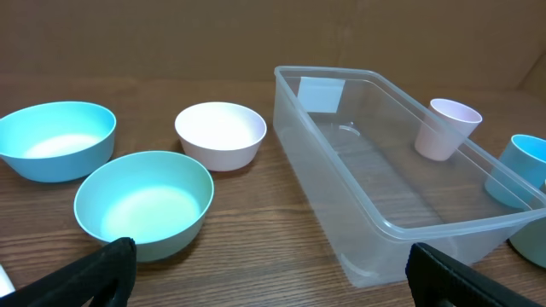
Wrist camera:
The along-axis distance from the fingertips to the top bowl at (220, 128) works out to 32.0 centimetres.
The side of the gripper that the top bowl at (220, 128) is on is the left.
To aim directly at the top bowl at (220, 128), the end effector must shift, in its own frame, down.
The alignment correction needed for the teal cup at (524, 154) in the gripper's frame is 32.0 centimetres right and 8.2 centimetres down.
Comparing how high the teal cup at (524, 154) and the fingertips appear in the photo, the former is higher.
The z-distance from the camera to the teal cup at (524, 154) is 35.0 centimetres.
